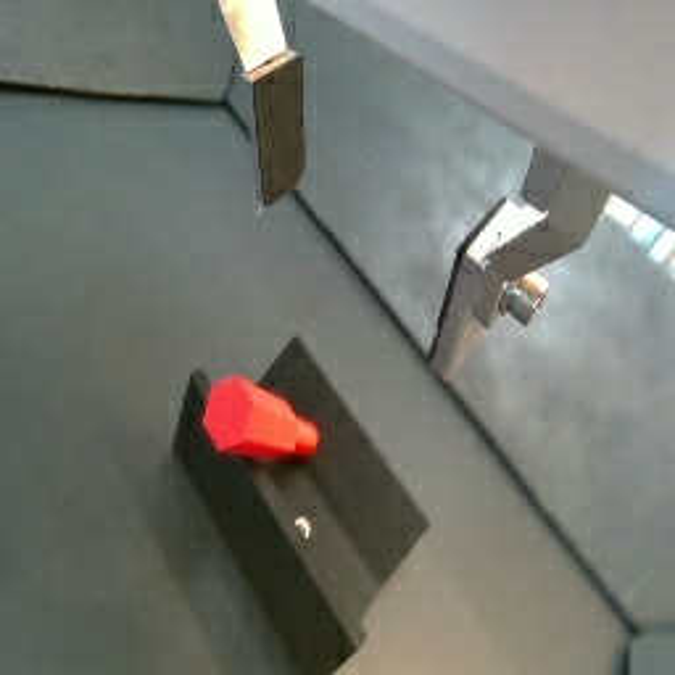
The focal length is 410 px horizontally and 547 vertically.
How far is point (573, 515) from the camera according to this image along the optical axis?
337mm

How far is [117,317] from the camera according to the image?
0.845 ft

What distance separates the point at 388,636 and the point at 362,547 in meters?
0.04

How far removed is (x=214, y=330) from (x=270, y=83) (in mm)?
185

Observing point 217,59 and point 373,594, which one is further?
point 217,59

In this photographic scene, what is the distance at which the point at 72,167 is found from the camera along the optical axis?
31.1cm

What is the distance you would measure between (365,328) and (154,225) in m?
0.19

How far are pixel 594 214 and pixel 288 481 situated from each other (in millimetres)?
192

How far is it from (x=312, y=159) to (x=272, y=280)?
0.485 feet

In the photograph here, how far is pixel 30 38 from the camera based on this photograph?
32.7cm

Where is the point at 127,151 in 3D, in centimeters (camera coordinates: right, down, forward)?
(-17.4, -12.2, 35.4)

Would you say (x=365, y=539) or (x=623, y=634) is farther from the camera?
(x=623, y=634)

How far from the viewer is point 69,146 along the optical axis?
32.3cm

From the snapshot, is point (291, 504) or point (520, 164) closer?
point (291, 504)

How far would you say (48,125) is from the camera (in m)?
0.33

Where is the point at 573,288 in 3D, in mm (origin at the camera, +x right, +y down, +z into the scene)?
(223, -35, 374)

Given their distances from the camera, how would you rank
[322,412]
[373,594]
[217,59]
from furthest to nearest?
[217,59]
[322,412]
[373,594]

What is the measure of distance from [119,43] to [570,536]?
20.10 inches

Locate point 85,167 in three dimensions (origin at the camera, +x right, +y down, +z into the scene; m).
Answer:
(-0.190, -0.101, 0.318)

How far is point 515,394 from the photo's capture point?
0.36 m

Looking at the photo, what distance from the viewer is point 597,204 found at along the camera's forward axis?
0.09m

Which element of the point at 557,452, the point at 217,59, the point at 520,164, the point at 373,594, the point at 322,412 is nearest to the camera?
the point at 373,594

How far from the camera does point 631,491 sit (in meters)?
0.33
